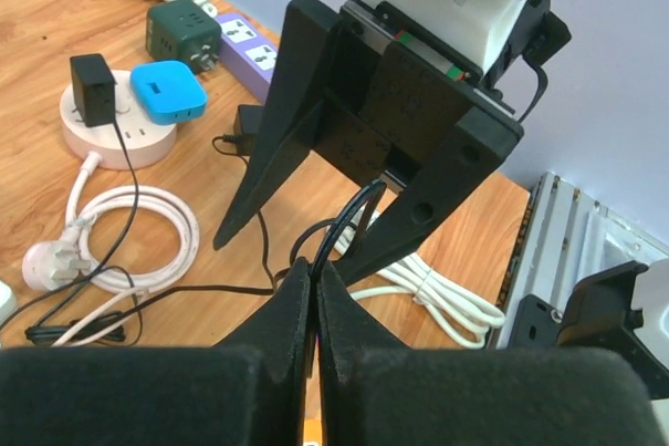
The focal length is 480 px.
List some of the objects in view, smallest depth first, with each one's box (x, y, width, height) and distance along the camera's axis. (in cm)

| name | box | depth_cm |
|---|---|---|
| black power adapter | [70, 54, 46, 73] | 37.3 |
| coiled white cable | [62, 155, 138, 139] | 41.2 |
| round white power strip | [60, 70, 117, 100] | 41.6 |
| blue power adapter | [130, 61, 78, 64] | 43.6 |

